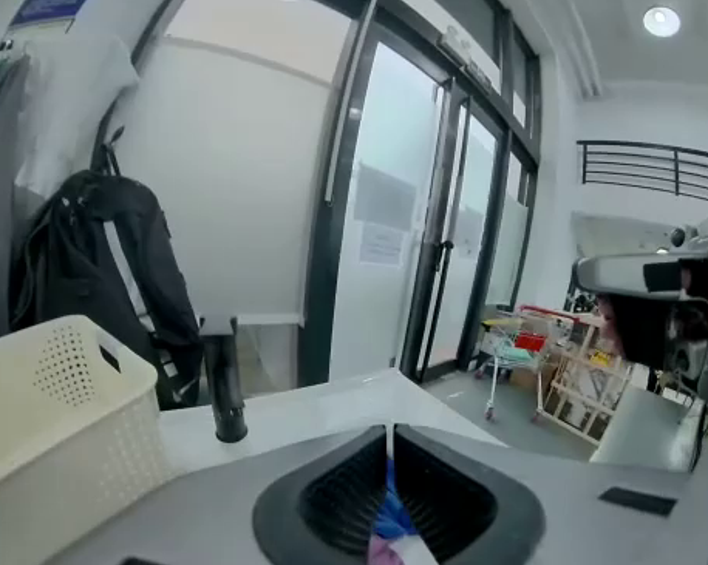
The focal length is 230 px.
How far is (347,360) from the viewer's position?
1386mm

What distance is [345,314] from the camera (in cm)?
132.1

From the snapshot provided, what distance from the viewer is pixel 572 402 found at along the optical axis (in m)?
1.20

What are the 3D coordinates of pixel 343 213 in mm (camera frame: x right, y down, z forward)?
(-54, -348, 1180)

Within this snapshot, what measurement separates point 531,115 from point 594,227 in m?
2.72

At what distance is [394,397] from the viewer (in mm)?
402

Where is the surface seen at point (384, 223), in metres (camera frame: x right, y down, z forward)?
(0.170, -0.350, 1.349)

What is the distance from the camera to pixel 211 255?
37.15 inches

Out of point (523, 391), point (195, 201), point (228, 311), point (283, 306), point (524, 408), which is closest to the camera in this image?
point (195, 201)

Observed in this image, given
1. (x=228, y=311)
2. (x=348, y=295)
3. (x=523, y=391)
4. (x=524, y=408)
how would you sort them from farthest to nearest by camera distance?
(x=523, y=391), (x=524, y=408), (x=348, y=295), (x=228, y=311)

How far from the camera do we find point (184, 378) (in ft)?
1.51

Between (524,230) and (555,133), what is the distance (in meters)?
1.41

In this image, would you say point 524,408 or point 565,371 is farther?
point 524,408

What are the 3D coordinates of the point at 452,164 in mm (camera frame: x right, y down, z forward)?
(670, -865, 1509)

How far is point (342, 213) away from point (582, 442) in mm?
2357

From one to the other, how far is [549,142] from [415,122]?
2.37 meters

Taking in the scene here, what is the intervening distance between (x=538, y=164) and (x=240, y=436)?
3624 mm

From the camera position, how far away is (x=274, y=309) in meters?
1.13

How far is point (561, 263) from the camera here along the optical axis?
2790mm

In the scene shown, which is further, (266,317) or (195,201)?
(266,317)

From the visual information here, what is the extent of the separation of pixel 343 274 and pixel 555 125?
11.071ft

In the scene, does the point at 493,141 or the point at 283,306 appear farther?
the point at 493,141

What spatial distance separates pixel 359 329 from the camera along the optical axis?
1397 millimetres
